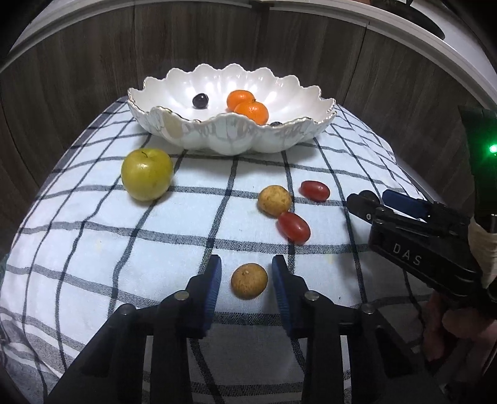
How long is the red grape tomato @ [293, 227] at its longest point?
29mm
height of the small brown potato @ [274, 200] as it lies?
21mm
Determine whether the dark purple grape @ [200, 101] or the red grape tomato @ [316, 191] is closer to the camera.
the red grape tomato
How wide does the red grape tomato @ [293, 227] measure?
19mm
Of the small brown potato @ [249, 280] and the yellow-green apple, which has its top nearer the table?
the small brown potato
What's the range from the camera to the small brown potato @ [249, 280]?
107mm
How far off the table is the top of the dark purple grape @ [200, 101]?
32mm
